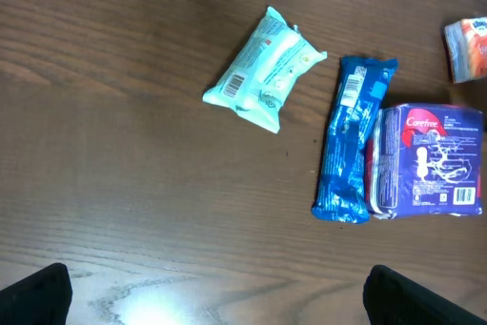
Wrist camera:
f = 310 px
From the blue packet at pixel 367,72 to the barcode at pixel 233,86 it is 15.6 cm.
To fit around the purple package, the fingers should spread 12.7 cm.
